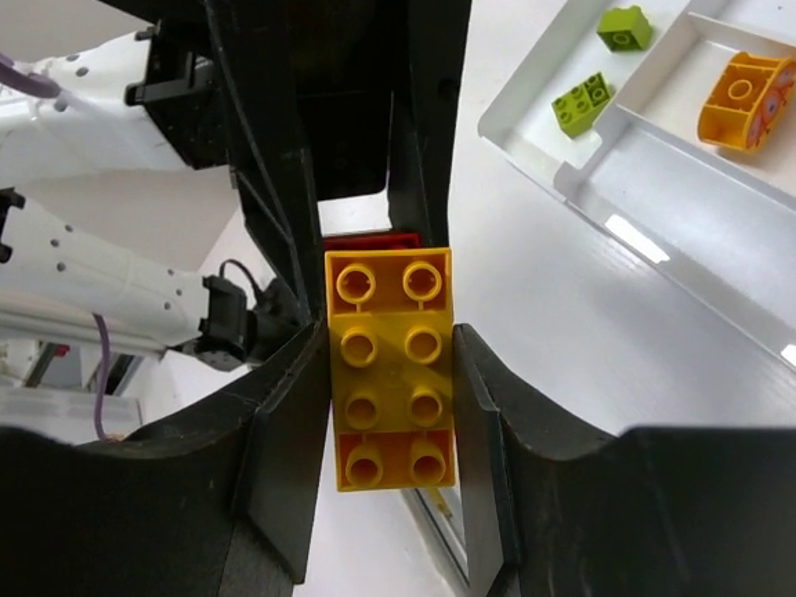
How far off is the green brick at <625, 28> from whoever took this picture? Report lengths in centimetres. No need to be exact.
43

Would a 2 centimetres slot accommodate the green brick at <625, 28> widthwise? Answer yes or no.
No.

